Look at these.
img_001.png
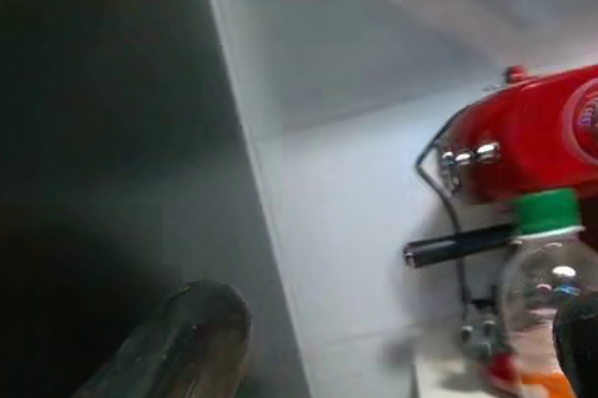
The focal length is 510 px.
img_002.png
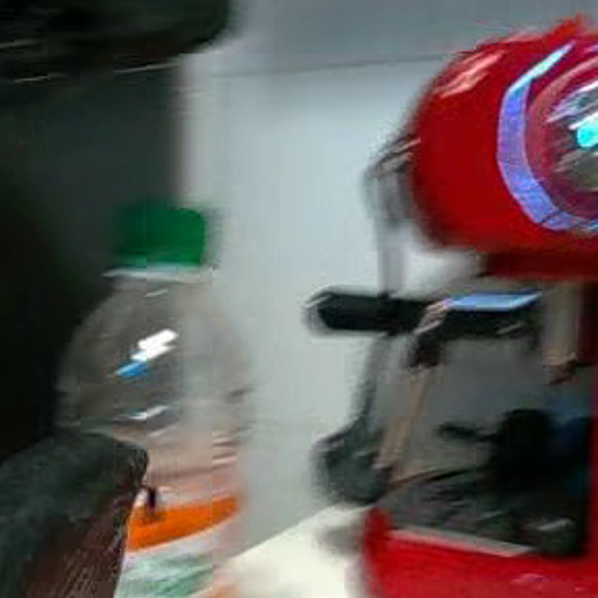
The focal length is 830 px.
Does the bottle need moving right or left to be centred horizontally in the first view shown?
Left

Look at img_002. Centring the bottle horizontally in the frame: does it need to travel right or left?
Right

